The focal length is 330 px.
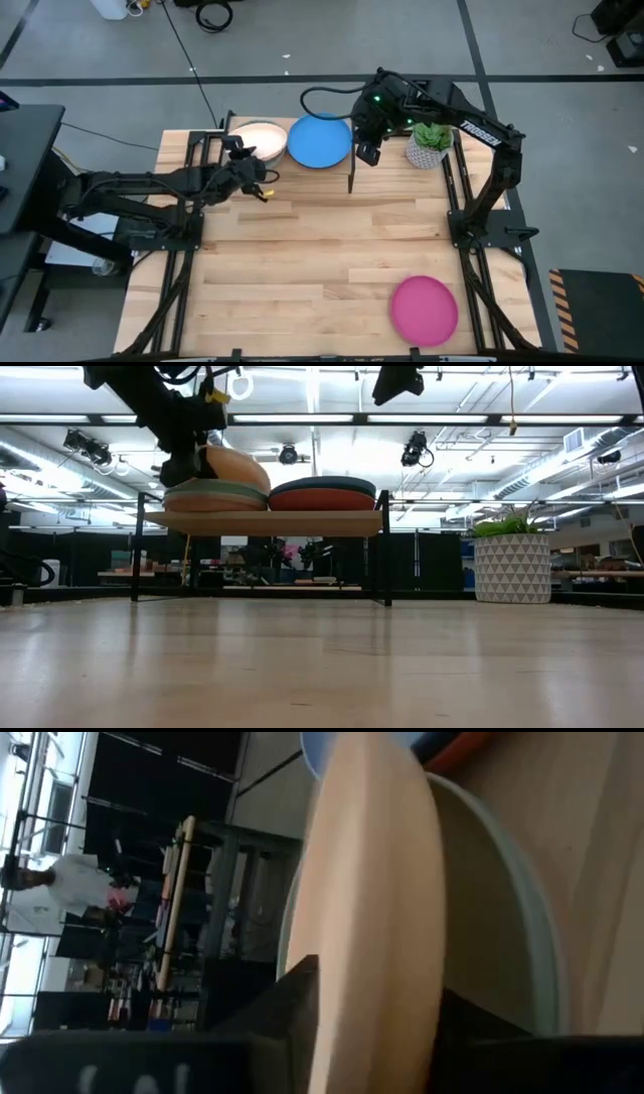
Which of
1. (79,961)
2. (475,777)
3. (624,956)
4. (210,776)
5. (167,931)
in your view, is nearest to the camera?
(624,956)

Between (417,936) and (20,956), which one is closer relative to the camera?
(417,936)

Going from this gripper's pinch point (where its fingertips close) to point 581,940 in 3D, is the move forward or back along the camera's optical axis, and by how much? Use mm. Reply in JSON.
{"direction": "forward", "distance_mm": 116}

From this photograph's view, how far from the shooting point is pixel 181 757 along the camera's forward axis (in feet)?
9.919

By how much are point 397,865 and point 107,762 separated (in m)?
3.606

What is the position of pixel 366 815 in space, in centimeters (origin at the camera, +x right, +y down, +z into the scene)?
(1.0, -2.4, 7.9)

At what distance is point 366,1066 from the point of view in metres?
0.066

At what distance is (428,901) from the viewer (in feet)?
0.244

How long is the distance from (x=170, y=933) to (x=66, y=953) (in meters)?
1.271

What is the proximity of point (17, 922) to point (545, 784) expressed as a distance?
3.586 metres

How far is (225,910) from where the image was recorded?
2142mm

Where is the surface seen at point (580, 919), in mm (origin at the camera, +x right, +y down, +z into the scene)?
(181, 2, 229)

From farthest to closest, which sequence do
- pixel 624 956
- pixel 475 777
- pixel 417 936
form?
1. pixel 475 777
2. pixel 624 956
3. pixel 417 936

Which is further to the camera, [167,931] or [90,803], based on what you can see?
[90,803]

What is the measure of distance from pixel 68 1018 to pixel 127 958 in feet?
2.294

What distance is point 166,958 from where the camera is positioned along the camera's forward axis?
214.8 cm

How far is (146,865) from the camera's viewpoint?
2876 mm

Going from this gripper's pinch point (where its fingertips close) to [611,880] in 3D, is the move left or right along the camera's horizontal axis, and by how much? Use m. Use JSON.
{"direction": "right", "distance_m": 0.183}

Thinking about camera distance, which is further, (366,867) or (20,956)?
(20,956)

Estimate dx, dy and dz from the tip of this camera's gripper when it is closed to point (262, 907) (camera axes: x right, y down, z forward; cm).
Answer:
(-48.1, -8.7, 239.4)

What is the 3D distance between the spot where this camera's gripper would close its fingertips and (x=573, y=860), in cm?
22.5

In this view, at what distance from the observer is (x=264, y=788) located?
2749mm

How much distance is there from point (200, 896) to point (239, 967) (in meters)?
0.571

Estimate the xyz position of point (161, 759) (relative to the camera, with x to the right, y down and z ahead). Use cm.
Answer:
(-149.9, -144.2, 296.9)

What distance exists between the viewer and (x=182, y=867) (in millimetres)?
2165

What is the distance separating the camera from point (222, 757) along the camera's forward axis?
314.8cm

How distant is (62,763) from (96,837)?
0.665m
